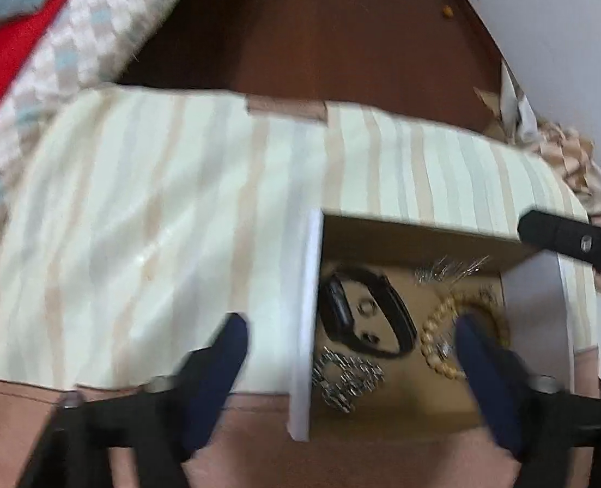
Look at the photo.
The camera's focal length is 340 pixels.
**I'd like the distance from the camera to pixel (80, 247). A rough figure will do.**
~22 centimetres

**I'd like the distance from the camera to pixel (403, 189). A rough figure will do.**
~27 centimetres

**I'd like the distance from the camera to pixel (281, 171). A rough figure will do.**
~26 centimetres

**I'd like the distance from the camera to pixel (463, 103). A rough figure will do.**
~96 centimetres

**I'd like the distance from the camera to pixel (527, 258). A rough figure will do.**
~21 centimetres

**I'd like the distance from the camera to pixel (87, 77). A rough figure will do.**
~30 centimetres

